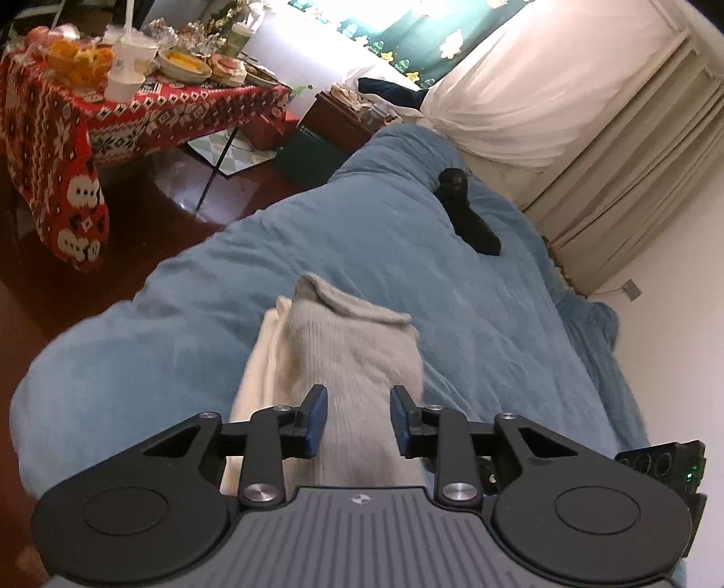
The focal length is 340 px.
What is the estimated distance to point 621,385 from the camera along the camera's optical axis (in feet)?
4.328

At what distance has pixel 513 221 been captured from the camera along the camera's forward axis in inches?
64.73

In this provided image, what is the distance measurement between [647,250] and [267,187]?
2707 mm

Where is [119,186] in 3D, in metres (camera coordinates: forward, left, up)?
(1.218, 1.166, 0.622)

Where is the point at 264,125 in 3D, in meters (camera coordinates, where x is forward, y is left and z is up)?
(1.807, 0.609, 1.194)

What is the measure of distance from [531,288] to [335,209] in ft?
2.886

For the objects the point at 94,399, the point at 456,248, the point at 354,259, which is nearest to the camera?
the point at 94,399

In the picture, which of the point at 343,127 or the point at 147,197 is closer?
the point at 147,197

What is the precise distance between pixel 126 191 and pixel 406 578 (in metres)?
1.758

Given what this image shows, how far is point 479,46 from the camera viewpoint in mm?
1500

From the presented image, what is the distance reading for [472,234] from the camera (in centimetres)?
129.7

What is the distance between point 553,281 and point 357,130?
1.459 m

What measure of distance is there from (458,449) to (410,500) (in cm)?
2.7

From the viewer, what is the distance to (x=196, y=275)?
1.333 ft

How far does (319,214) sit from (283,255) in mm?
176

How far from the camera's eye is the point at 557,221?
1.969 meters

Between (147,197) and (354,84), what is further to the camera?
(354,84)

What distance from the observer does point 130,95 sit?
0.515 metres

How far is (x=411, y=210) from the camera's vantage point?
88.9 centimetres

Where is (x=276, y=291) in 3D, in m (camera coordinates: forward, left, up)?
(0.408, 0.107, 0.030)

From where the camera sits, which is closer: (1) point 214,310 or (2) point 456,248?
(1) point 214,310

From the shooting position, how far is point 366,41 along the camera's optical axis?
1.733 m

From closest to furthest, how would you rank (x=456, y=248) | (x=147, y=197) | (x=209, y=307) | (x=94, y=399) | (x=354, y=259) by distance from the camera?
(x=94, y=399), (x=209, y=307), (x=354, y=259), (x=456, y=248), (x=147, y=197)
